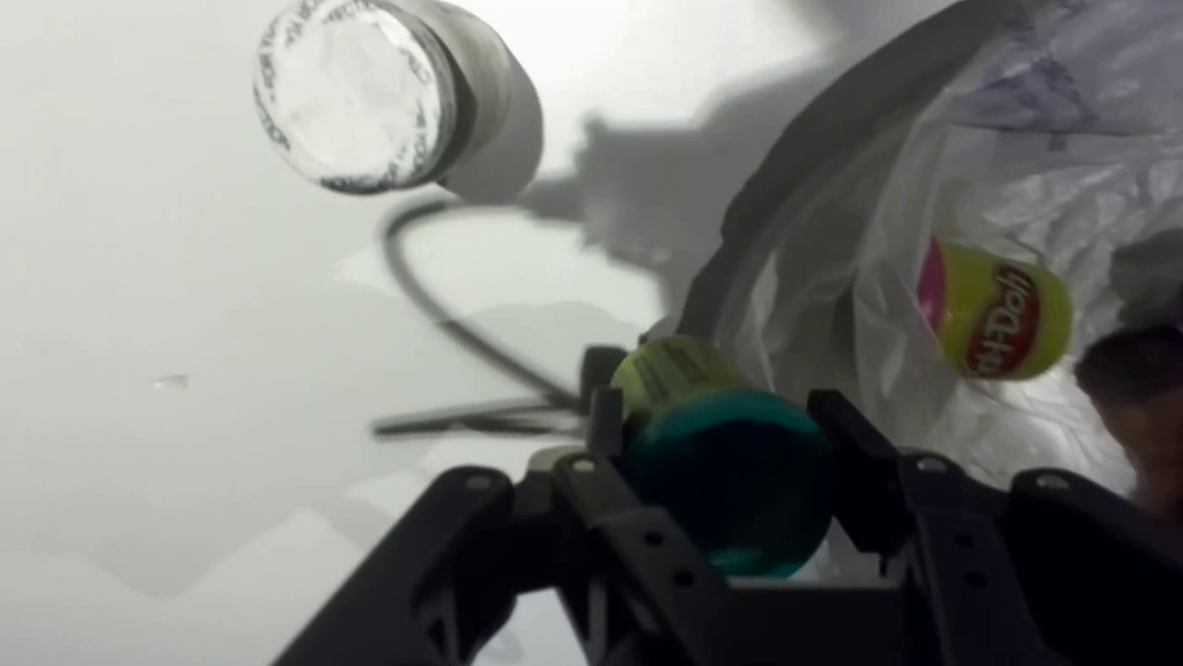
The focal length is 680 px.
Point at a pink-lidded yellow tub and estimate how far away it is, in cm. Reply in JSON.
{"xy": [1002, 310], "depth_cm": 19.8}
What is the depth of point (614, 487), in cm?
11.7
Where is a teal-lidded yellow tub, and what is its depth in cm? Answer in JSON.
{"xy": [729, 462], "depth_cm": 14.0}
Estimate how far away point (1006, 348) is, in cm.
20.0
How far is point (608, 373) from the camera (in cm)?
25.6
